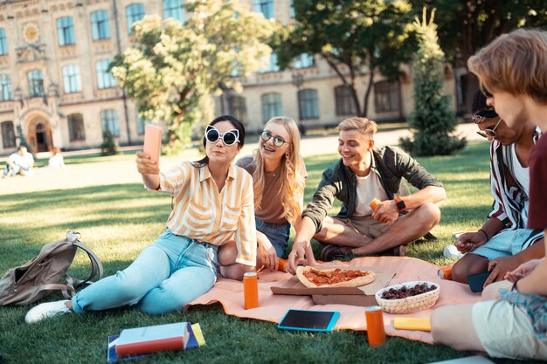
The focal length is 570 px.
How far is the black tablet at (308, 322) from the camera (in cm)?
346.3
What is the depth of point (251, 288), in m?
3.877
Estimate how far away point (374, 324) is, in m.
3.057
